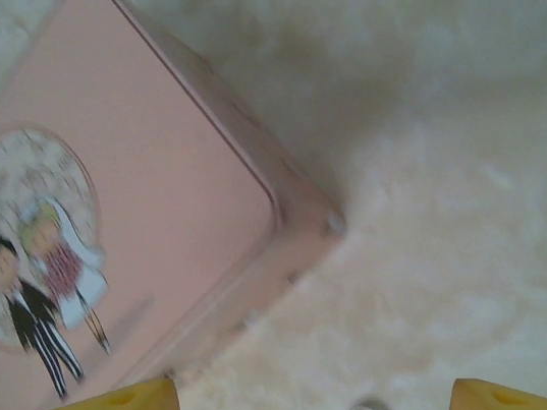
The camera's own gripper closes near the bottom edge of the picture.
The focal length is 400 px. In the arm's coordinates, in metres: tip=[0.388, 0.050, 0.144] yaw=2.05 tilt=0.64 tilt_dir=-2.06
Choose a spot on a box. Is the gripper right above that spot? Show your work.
Box: pixel (152, 219)
Going straight down, the gripper lands at: (408, 329)
Gap right in the image ≈ -0.094 m
Gap up in the image ≈ 0.053 m
Image right, in the arm's axes = (cos(yaw), sin(yaw)) = (cos(2.05), sin(2.05)) = (-0.461, 0.887)
Image up, in the arm's axes = (-sin(yaw), cos(yaw)) = (-0.887, -0.461)
Move = gap right · image right + gap up · image up = -0.094 · (-0.461, 0.887) + 0.053 · (-0.887, -0.461) = (-0.004, -0.108) m
Target = tip + move = (0.388, 0.050) + (-0.004, -0.108) = (0.384, -0.058) m
Length of the move = √((-0.004)² + (-0.108)²) = 0.108 m
Lined up (within 0.02 m)? 0.108 ≥ 0.02, so no
